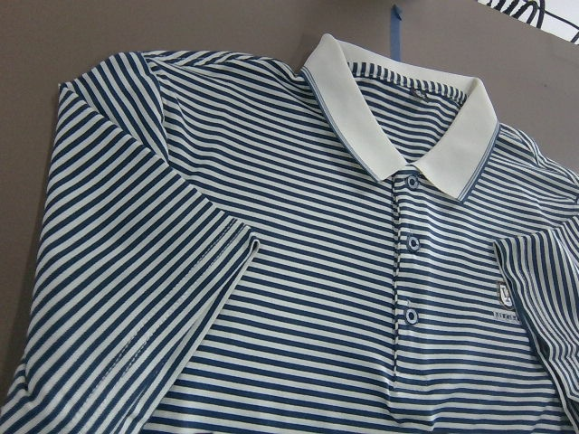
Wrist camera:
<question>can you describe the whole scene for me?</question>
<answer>a short-sleeved polo shirt with dark blue and white stripes is laid out on a brownish-grey surface. it has a pale collar with blue trim, a few buttons down the front and a small logo on the chest. there's a bit of blue tape above the collar and some black lines on white in the top right corner.</answer>
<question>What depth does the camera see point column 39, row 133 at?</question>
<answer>Roughly 23.1 centimetres.</answer>
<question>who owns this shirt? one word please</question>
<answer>unknown</answer>
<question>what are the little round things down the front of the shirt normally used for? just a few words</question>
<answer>fastening the shirt closed</answer>
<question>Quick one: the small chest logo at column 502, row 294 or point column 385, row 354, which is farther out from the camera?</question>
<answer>The small chest logo at column 502, row 294 is deeper.</answer>
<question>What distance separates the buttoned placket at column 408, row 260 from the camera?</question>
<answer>Somewhere near 28.8 centimetres.</answer>
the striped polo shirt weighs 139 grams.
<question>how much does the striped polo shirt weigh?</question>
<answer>the striped polo shirt weighs 139 grams.</answer>
